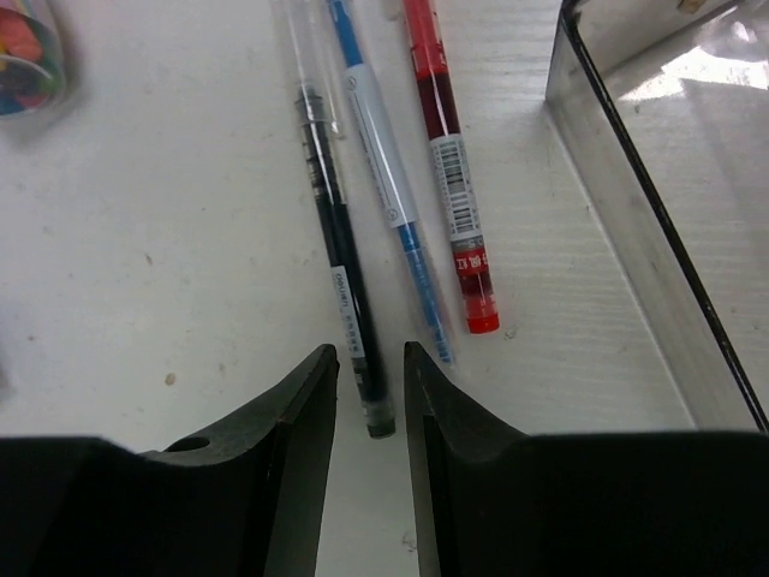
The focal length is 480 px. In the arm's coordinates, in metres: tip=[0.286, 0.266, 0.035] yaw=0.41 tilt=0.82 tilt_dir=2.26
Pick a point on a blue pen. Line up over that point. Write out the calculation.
Blue pen: pixel (362, 84)
Going straight down, the gripper lands at: (374, 350)
Error right in the picture ≈ -0.003 m
Error up in the picture ≈ 0.082 m
Picture right, in the arm's axes = (cos(yaw), sin(yaw)) = (cos(0.41), sin(0.41)) = (0.917, 0.399)
Picture up, in the arm's axes = (-sin(yaw), cos(yaw)) = (-0.399, 0.917)
Move = error right × picture right + error up × picture up = -0.003 × (0.917, 0.399) + 0.082 × (-0.399, 0.917) = (-0.035, 0.074) m
Goal = tip + move = (0.286, 0.266) + (-0.035, 0.074) = (0.251, 0.340) m
Length of the move = √((-0.035)² + 0.074²) = 0.082 m
Lined up before moving (within 0.02 m)? 0.082 ≥ 0.02, so no
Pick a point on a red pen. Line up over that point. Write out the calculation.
Red pen: pixel (441, 120)
Going straight down, the gripper lands at: (374, 350)
Error right in the picture ≈ 0.022 m
Error up in the picture ≈ 0.069 m
Picture right, in the arm's axes = (cos(yaw), sin(yaw)) = (cos(0.41), sin(0.41)) = (0.917, 0.399)
Picture up, in the arm's axes = (-sin(yaw), cos(yaw)) = (-0.399, 0.917)
Move = error right × picture right + error up × picture up = 0.022 × (0.917, 0.399) + 0.069 × (-0.399, 0.917) = (-0.007, 0.072) m
Goal = tip + move = (0.286, 0.266) + (-0.007, 0.072) = (0.279, 0.338) m
Length of the move = √((-0.007)² + 0.072²) = 0.072 m
Lined up before moving (within 0.02 m)? 0.072 ≥ 0.02, so no
